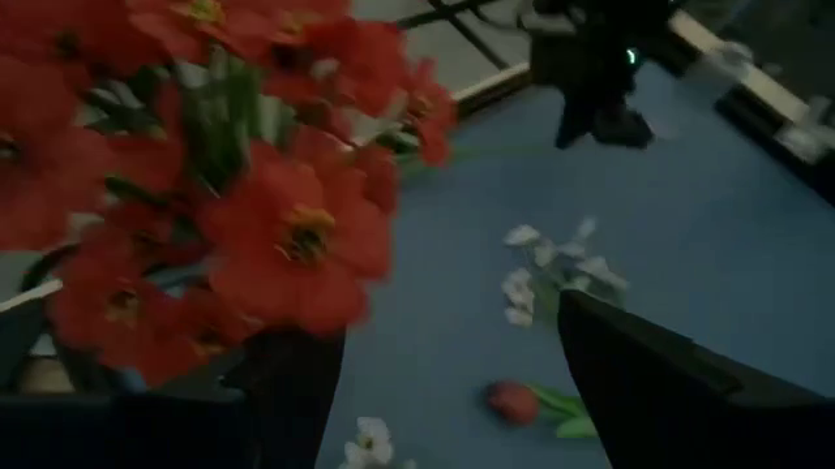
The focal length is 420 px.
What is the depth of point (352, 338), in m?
0.39
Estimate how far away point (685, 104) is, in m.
0.57
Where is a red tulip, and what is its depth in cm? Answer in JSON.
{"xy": [512, 399], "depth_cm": 36.2}
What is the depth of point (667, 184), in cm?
56.5
